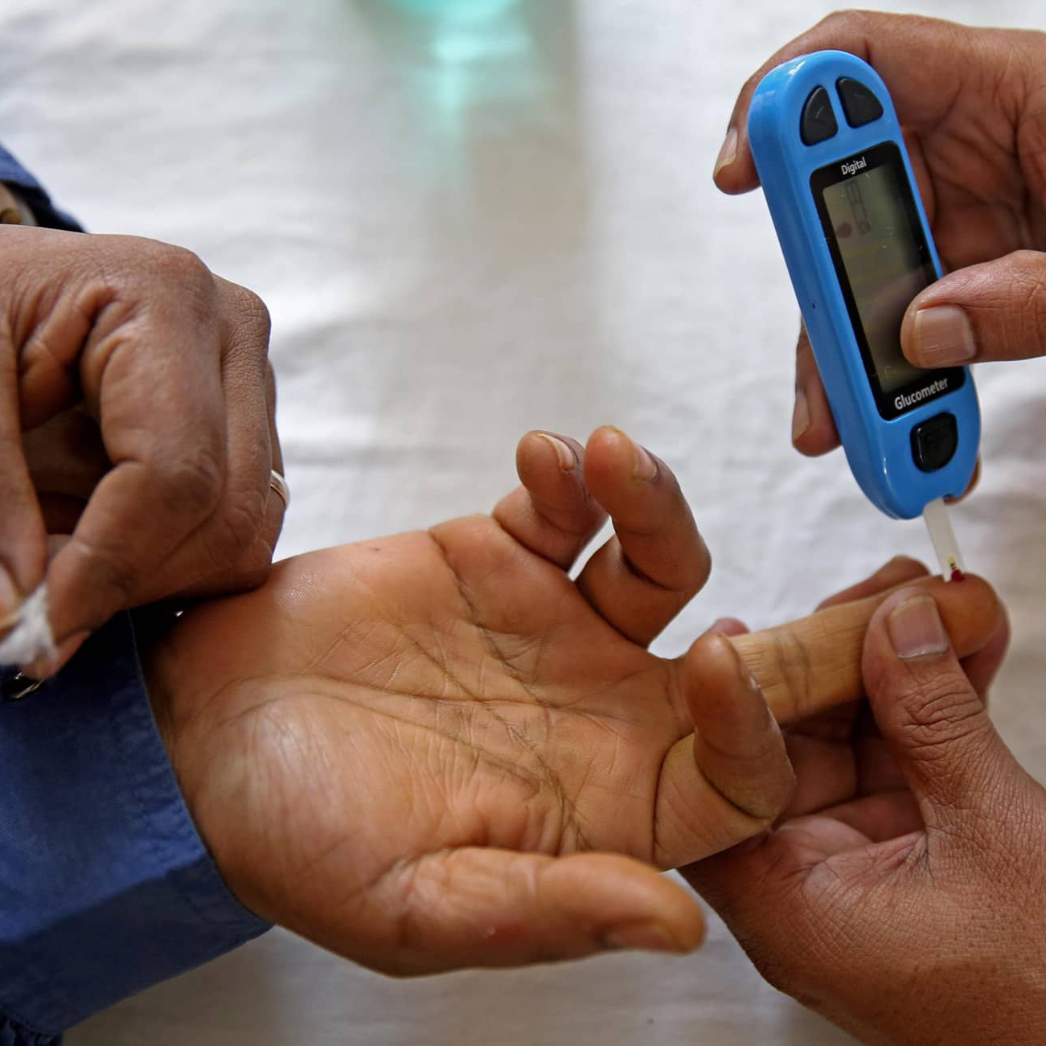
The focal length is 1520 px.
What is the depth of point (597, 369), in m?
0.376
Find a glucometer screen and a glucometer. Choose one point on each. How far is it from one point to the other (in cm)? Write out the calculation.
Glucometer screen: at (880, 270), depth: about 31.4 cm
Glucometer: at (863, 281), depth: about 31.2 cm
Difference across the image: about 0.5 cm
Depth difference = 31.4 - 31.2 = 0.2 cm
Straight-line distance = sqrt(difference across the image^2 + depth difference^2) = sqrt(0.5^2 + 0.2^2) = 0.5 cm
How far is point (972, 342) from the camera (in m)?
0.311
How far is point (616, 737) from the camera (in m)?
0.302
